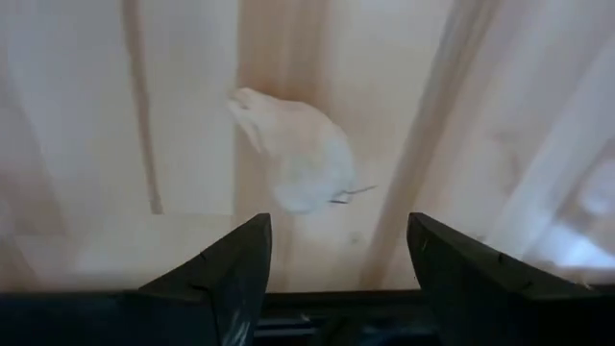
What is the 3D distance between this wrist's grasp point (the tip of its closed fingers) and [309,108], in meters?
0.060

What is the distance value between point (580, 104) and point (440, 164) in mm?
82

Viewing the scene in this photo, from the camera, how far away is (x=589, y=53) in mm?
154

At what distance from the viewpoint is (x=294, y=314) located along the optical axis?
0.705 feet

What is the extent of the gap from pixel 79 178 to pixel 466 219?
227 millimetres

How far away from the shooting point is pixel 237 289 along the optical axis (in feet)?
0.235

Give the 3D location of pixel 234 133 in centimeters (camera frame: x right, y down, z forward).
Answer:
(-3.6, -2.0, 15.0)

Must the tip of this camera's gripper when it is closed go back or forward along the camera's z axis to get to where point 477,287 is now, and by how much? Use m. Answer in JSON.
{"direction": "back", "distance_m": 0.041}

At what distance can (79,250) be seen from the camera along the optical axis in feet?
0.576

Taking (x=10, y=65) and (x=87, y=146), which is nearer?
(x=10, y=65)

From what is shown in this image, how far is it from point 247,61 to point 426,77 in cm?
8.4

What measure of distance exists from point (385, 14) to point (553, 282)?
0.373 ft

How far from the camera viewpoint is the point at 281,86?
14.1 centimetres

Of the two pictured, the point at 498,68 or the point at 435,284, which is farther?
the point at 498,68

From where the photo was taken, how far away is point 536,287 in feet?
0.192

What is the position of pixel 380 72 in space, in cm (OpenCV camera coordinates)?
(3.2, -4.7, 14.4)

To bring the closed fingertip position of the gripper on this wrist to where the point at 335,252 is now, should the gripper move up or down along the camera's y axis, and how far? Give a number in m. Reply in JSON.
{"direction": "down", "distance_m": 0.033}

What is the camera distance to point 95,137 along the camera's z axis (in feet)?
0.465

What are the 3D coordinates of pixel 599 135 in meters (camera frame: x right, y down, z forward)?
(0.173, -0.023, 0.186)

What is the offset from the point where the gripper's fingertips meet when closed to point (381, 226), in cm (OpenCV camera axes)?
(3.5, 1.4, 9.1)

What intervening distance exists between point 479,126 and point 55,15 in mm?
196

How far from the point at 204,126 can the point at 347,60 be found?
72 mm

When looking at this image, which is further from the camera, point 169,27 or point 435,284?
point 169,27

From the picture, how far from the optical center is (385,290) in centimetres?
23.9

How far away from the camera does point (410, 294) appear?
0.785ft

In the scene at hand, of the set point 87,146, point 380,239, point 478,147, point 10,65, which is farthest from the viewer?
point 380,239

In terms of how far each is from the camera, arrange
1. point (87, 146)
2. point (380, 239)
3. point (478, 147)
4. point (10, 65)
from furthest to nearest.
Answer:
1. point (380, 239)
2. point (478, 147)
3. point (87, 146)
4. point (10, 65)
